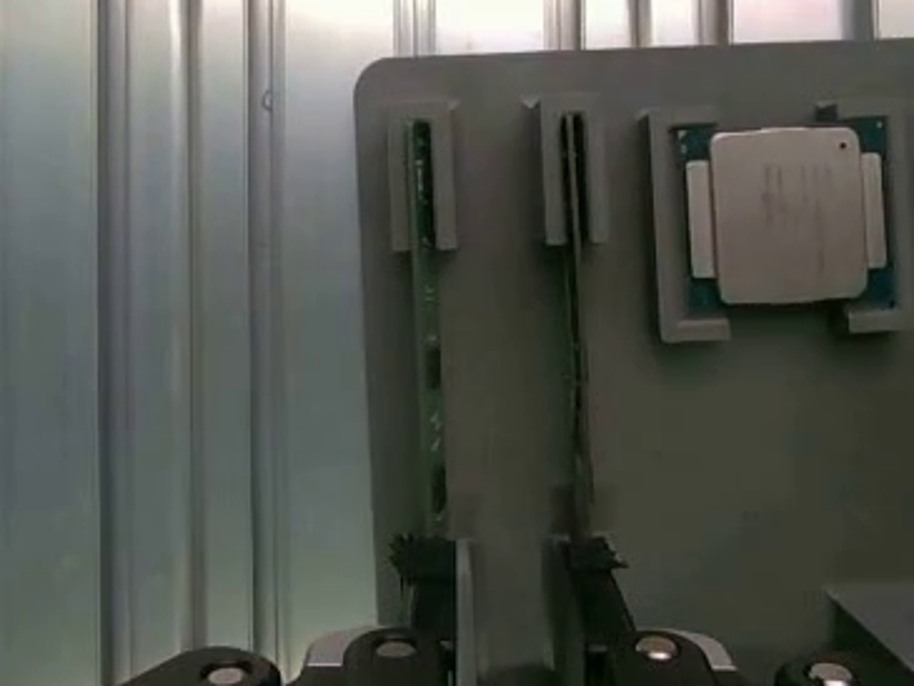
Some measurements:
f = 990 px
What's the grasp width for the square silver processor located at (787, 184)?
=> 3.7 centimetres
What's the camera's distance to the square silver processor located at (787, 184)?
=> 24.1 centimetres
